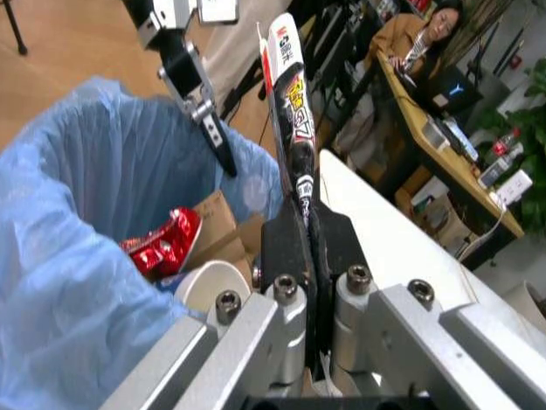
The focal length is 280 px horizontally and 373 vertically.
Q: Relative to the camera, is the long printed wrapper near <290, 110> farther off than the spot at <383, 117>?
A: nope
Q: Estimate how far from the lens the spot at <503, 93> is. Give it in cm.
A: 256 centimetres.
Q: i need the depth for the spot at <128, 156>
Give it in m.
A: Its depth is about 0.30 metres.
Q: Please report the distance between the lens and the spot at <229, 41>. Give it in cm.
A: Maybe 98 centimetres.
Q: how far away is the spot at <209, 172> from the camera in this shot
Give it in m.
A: That's 0.36 metres.
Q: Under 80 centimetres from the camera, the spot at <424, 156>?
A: nope
